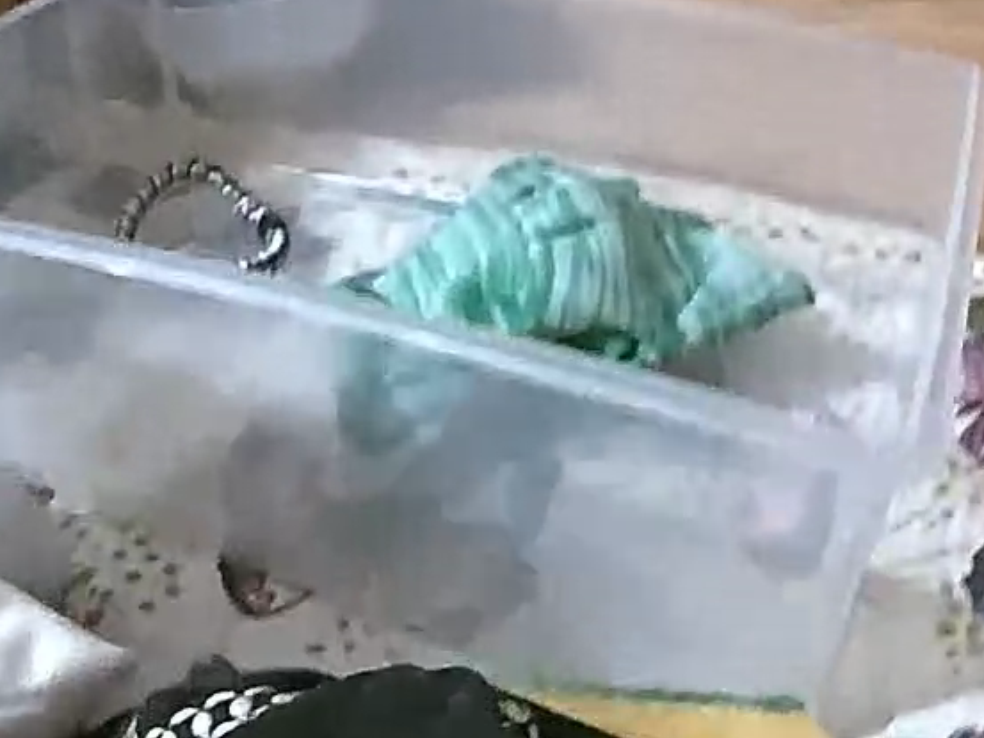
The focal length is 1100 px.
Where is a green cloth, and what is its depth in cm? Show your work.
Location: (550, 249)
Opposite edges: (437, 226), (799, 309)
Size in pixels = √((799 - 437)² + (309 - 226)²) = 371 px
Real size ≈ 8.3 cm
Distance from the camera = focal length × real size / size in pixels = 1100 × 8.3 / 371 = 24.6 cm
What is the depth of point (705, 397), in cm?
13.8
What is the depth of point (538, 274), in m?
0.224
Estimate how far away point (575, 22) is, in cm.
26.8
